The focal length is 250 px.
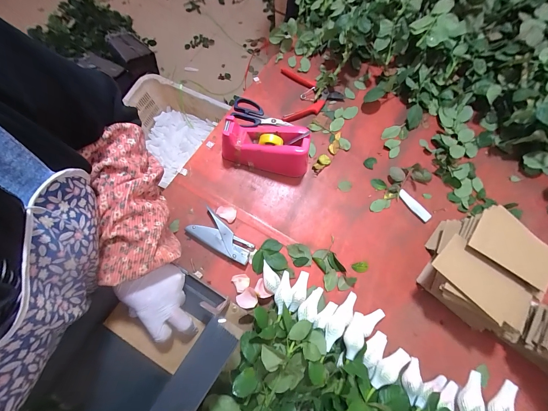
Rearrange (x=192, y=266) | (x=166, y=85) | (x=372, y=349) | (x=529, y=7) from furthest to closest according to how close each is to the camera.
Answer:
1. (x=166, y=85)
2. (x=529, y=7)
3. (x=192, y=266)
4. (x=372, y=349)

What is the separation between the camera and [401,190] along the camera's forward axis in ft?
1.921

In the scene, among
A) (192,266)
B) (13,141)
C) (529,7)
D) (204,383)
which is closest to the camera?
(13,141)

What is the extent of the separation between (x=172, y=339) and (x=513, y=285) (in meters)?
0.582

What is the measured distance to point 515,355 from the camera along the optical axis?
19.87 inches

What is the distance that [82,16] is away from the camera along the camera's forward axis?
133.2cm

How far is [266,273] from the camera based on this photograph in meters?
0.522

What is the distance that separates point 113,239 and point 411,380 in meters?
0.567

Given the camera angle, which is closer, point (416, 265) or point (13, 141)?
point (13, 141)

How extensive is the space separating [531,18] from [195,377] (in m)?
1.042

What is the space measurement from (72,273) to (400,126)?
720mm

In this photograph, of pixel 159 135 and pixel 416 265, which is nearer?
pixel 416 265

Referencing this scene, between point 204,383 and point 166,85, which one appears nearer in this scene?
point 204,383

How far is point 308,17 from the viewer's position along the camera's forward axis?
73.6 cm

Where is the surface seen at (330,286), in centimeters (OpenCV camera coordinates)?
(12.3, 17.5, 53.6)

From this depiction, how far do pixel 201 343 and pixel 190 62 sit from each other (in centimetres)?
181.2

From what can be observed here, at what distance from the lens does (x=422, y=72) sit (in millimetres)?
633

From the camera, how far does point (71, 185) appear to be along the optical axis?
24.8 centimetres

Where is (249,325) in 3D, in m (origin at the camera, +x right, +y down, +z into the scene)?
(-0.048, 0.238, 0.490)

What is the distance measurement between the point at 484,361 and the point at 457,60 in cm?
70.6

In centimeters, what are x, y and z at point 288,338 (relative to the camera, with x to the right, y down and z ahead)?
(2.5, 23.3, 43.3)

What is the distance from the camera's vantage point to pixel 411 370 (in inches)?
18.71

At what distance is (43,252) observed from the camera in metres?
0.223
